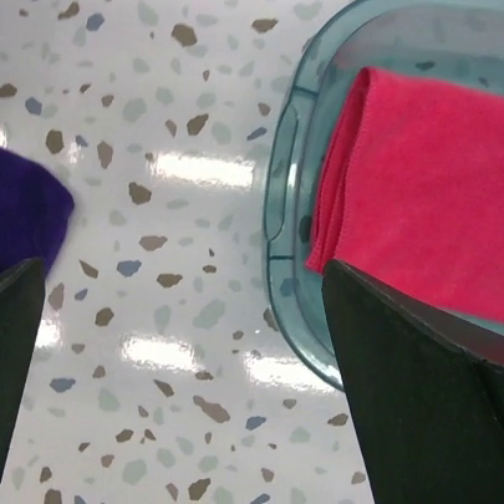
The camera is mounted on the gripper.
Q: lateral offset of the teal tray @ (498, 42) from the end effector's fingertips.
23.1 cm right, approximately.
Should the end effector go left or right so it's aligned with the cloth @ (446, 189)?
It's right for the cloth @ (446, 189).
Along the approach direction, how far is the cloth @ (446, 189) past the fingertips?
15.2 cm forward.
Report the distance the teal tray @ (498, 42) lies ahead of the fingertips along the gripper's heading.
Close to 24.4 cm.
